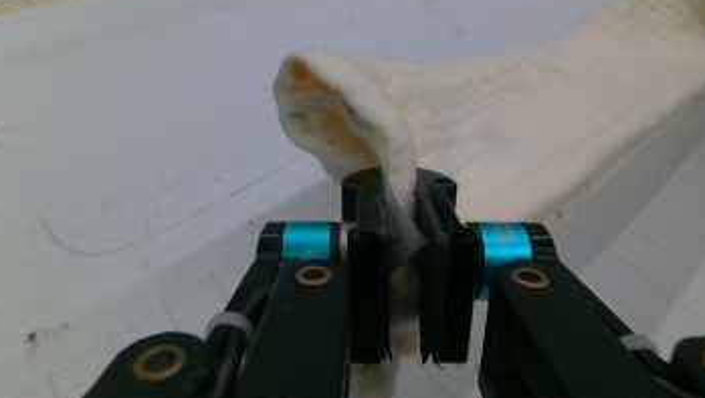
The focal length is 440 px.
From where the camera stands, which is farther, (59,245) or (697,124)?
(697,124)

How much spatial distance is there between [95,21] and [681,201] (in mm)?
360

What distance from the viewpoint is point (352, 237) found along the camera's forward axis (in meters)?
0.079

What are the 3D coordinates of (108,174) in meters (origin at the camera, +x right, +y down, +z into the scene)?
(-0.113, -0.011, 0.202)

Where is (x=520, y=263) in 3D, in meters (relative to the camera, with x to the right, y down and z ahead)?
(0.028, 0.011, 0.074)

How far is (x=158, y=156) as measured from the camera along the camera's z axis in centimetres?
21.1

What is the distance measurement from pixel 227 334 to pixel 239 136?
0.559 ft

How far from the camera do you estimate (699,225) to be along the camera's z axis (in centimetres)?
20.0

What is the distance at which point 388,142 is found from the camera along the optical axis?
0.345 feet

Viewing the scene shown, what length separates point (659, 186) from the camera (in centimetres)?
21.5

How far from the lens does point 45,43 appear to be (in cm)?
26.8

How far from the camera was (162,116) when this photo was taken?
22.9 cm

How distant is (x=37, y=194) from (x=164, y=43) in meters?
0.129

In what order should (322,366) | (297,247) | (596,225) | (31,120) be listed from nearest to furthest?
1. (322,366)
2. (297,247)
3. (596,225)
4. (31,120)

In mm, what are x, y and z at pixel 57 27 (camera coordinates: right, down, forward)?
(-193, -112, 281)

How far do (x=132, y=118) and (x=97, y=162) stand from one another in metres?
0.033

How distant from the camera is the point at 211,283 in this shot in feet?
0.554

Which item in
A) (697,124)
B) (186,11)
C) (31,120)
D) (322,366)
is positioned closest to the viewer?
(322,366)

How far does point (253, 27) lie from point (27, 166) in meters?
0.159

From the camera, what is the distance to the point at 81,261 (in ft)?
0.565

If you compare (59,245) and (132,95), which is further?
(132,95)

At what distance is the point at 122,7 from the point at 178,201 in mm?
192

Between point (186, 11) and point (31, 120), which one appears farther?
point (186, 11)
